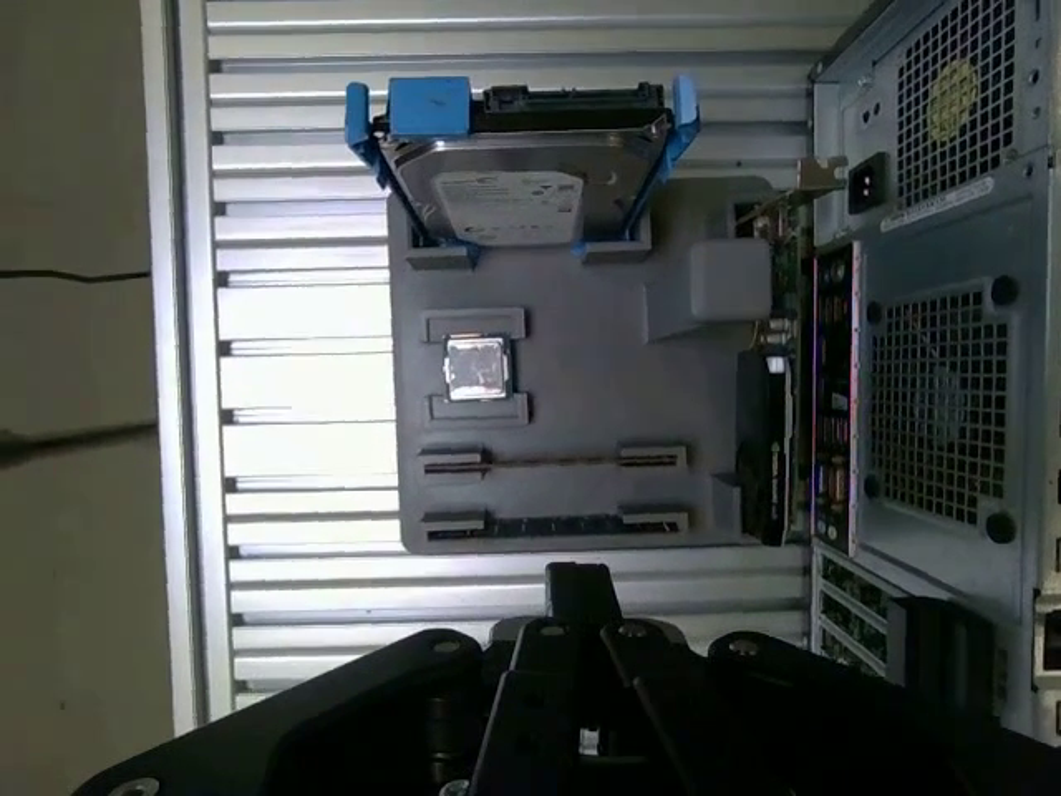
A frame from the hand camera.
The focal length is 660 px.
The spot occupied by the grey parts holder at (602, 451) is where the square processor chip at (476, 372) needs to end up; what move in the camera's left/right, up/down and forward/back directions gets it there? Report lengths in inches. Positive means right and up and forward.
2.7, -1.7, 0.5

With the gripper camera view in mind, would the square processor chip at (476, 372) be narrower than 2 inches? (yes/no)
Yes

